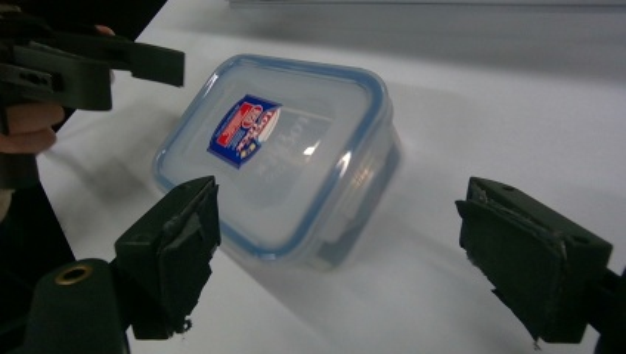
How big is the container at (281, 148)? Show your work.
Actual span: about 9.2 cm
Opposite edges: (225, 242), (346, 67)
Span in the image = sqrt((346 - 225)^2 + (242 - 67)^2) = 213 px
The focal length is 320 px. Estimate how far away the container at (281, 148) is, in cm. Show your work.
Depth = focal length * actual span / span in the image = 320 * 9.2 / 213 = 13.8 cm
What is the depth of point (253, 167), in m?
0.14
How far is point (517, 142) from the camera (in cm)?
14.2
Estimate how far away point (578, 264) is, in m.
0.06
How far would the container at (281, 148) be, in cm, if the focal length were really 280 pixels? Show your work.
Depth = focal length * actual span / span in the image = 280 * 9.2 / 213 = 12.1 cm
